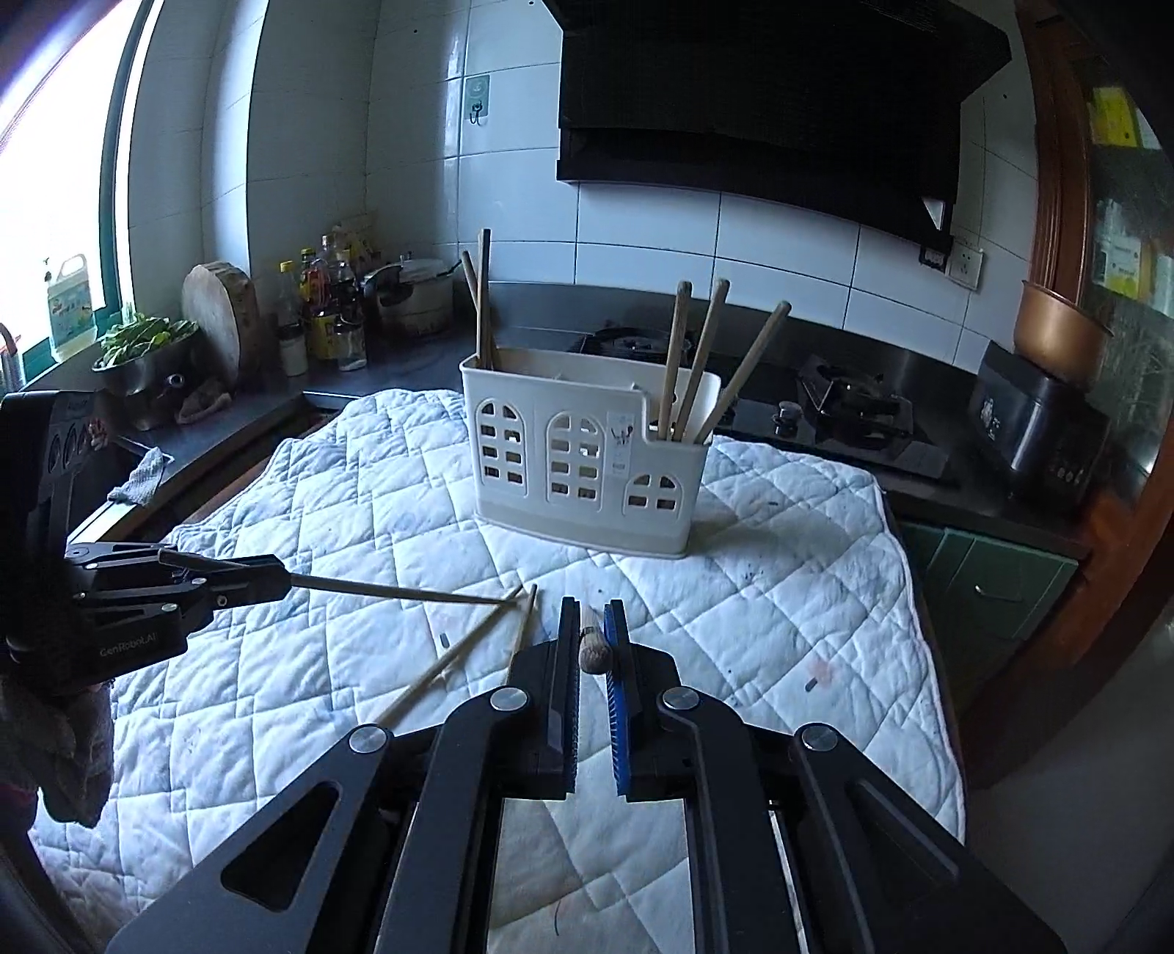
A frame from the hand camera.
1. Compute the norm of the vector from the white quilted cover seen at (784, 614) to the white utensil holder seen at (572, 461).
The distance is about 8.1 inches.
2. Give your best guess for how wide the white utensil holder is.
7.4 inches
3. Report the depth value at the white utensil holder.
Depth: 13.5 inches.
